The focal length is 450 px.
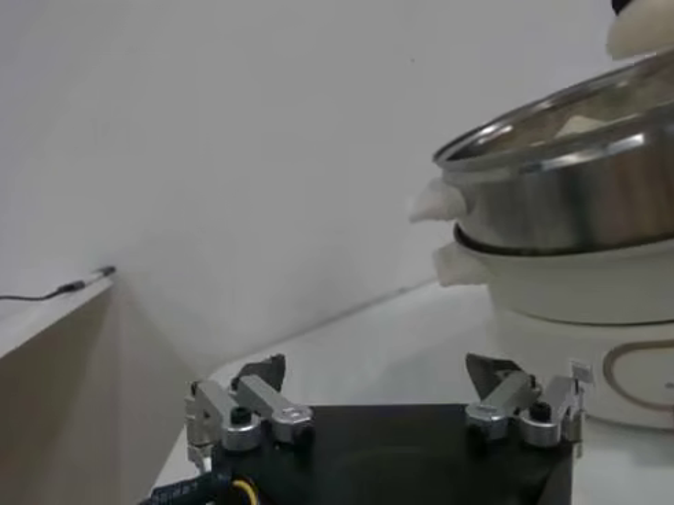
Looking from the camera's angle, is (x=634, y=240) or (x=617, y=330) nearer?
(x=634, y=240)

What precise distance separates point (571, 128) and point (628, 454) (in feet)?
0.908

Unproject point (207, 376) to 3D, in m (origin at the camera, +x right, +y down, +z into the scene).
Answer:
(-0.220, 0.212, 0.774)

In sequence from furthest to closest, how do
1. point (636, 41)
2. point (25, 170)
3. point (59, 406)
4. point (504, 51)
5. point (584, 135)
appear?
1. point (59, 406)
2. point (25, 170)
3. point (504, 51)
4. point (636, 41)
5. point (584, 135)

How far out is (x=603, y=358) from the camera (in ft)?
0.969

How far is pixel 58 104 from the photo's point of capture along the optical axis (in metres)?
0.671

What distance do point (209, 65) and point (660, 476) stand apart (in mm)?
679

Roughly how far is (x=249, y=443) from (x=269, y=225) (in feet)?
1.871

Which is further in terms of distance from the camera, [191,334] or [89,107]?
[191,334]

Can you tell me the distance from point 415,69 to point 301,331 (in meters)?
0.444

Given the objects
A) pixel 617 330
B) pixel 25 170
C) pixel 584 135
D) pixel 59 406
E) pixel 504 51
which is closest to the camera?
pixel 584 135

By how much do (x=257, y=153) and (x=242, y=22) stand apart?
18.0 centimetres

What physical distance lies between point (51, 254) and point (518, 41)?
30.75 inches

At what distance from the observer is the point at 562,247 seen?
0.280 metres

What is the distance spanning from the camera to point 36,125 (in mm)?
679

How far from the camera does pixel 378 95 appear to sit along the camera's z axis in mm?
658

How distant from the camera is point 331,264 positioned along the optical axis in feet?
2.377

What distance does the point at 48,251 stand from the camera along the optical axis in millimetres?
726

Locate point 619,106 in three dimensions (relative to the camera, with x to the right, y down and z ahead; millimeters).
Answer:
(286, -147, 443)

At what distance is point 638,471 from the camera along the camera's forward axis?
28.3cm

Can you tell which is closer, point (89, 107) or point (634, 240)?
point (634, 240)

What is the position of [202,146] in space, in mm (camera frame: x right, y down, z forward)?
(-200, -158, 681)

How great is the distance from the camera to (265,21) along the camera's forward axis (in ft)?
2.089
